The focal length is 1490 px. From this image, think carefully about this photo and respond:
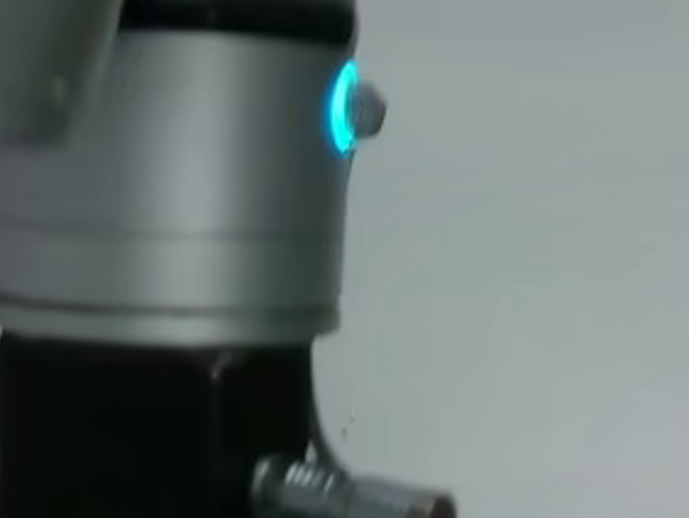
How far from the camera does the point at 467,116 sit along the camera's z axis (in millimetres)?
535

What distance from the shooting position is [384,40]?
550 millimetres

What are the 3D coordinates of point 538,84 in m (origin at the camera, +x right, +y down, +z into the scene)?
(0.068, -0.062, 0.540)

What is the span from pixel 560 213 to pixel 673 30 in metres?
0.083

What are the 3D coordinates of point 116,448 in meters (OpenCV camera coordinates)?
(-0.035, 0.029, 0.226)

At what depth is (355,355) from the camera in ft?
1.634

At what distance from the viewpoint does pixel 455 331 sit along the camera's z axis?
0.501 m

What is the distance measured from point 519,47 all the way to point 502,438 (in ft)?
0.483

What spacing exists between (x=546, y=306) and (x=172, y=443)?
0.296 m

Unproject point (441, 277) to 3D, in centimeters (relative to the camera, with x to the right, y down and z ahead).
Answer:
(3.2, 0.6, 51.0)

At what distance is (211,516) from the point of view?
22.3cm

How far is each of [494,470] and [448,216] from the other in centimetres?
9.1

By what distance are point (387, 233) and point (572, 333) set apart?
0.231ft

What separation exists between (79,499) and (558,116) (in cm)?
33.7

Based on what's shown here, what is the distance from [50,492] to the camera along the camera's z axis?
0.760ft

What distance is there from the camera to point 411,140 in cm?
53.2

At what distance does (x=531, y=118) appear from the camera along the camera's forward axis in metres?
0.534

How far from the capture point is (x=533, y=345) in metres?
0.498
